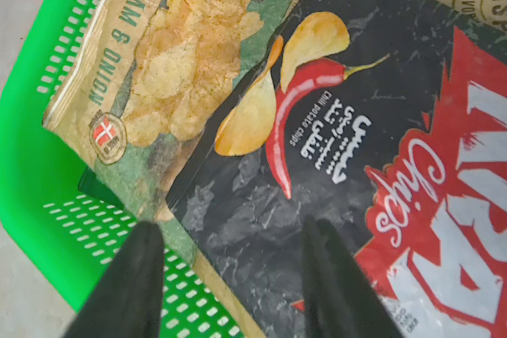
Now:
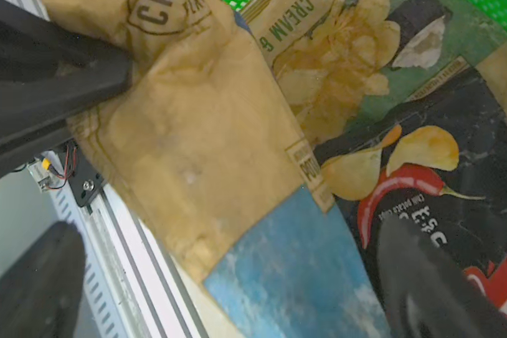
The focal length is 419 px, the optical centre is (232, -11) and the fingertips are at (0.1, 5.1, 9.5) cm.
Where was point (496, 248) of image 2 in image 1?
[423, 94]
